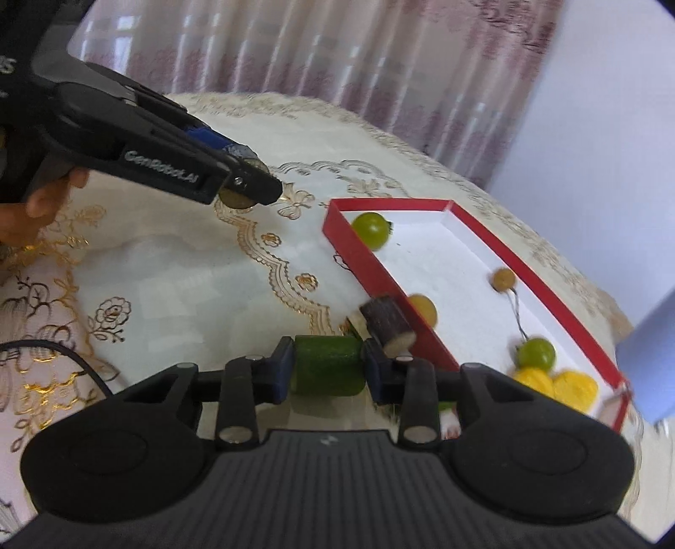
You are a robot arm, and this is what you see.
Taking depth into account, the spot at 421,232 and the spot at 429,454 are 31.4 cm apart.
Looking at the spot at 315,522 and the spot at 298,9, the one further back is the spot at 298,9.
The distance from the green fruit near 328,370 to the spot at 460,170 is 129.2 cm.
Looking through the camera, the spot at 429,454 is about 5.0 cm away.
Seen from the camera, the green fruit near 328,370 lies at a depth of 13.0 cm.
Given the spot at 94,103 and the spot at 421,232, the farther one from the lens is the spot at 421,232.
Between the spot at 66,325 and the spot at 460,170, the one that lies farther from the camera is the spot at 460,170.
